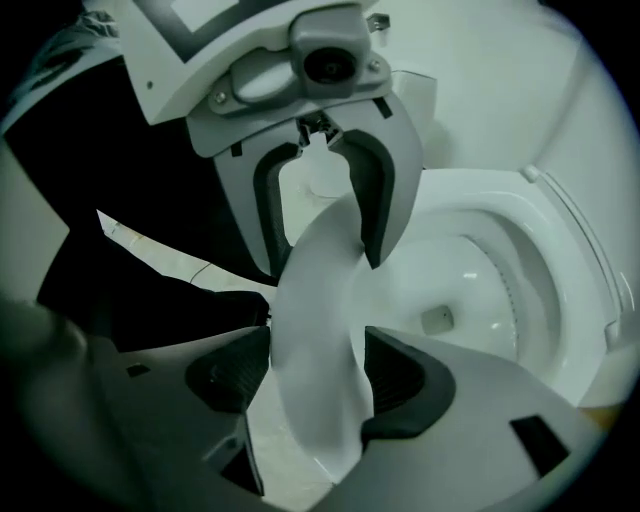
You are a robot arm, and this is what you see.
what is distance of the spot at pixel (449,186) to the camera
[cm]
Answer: 15.7
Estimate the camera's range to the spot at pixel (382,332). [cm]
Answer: 6.2
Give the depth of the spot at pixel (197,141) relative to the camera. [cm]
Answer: 7.2
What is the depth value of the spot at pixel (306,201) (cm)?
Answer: 85.5
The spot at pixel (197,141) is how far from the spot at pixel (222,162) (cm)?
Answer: 2.5
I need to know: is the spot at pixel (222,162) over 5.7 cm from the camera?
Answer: Yep.
